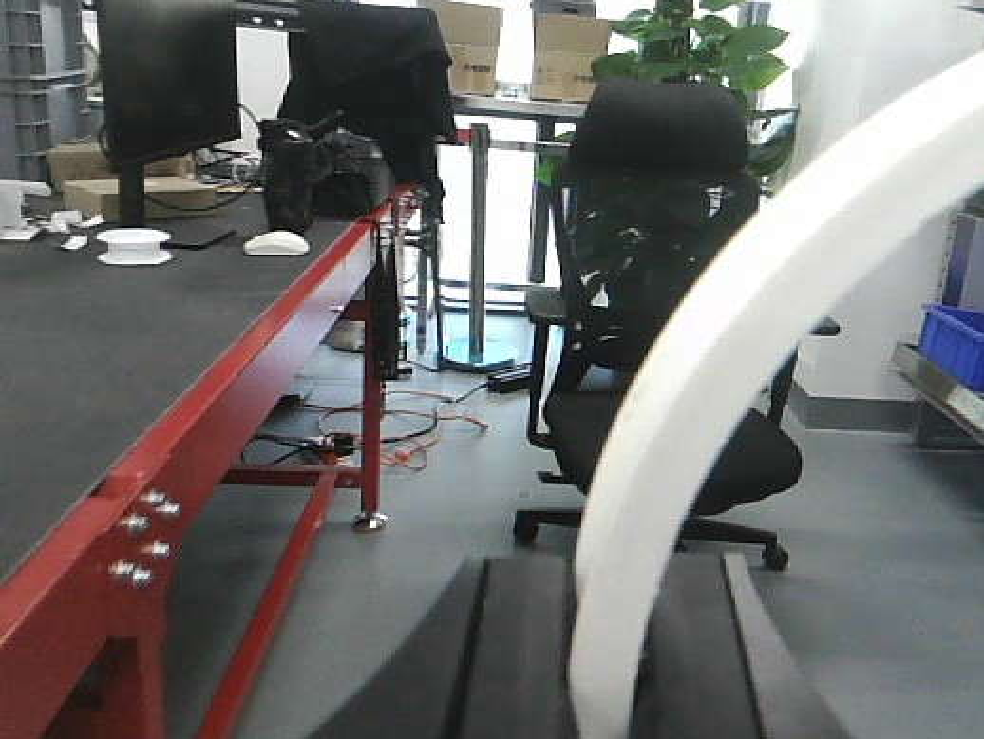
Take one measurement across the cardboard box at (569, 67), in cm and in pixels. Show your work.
Physical size: about 26.6 cm
Endpoints: (568, 101), (572, 16)
Size in pixels = sqrt((572 - 568)^2 + (101 - 16)^2) = 85 px
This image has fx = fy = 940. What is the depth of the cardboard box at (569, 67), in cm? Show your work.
Depth = focal length * physical size / size in pixels = 940 * 26.6 / 85 = 294.2 cm
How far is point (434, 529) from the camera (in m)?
2.239
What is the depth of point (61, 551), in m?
0.702
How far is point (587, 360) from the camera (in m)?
2.128
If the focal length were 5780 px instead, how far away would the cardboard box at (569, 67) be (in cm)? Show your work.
Depth = focal length * physical size / size in pixels = 5780 * 26.6 / 85 = 1808.8 cm
